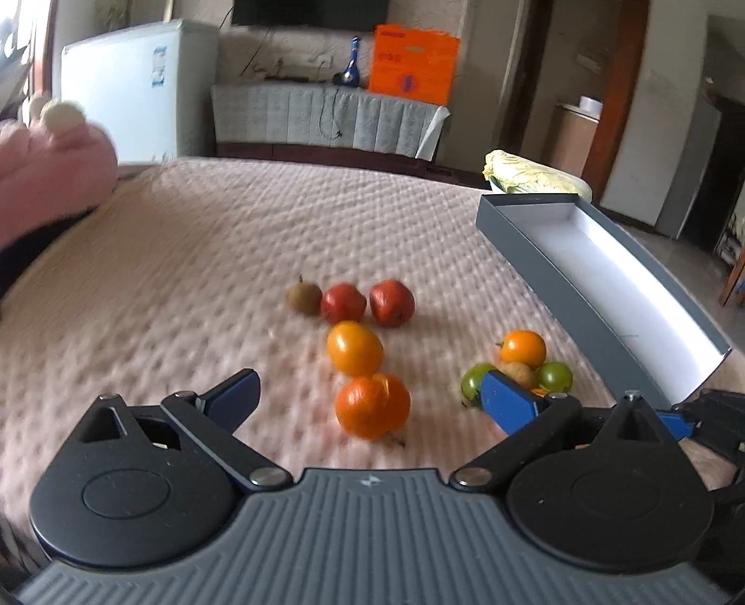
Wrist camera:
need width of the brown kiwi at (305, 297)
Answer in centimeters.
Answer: That'd be about 2.6 centimeters.
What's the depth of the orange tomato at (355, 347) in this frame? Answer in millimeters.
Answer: I'd say 207 millimeters.
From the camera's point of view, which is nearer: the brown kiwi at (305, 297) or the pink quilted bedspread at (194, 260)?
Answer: The brown kiwi sits closer.
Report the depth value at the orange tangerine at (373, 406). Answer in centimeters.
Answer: It's roughly 16.6 centimeters from the lens.
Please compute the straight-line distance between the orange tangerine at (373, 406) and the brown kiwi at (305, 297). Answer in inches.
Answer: 4.4 inches
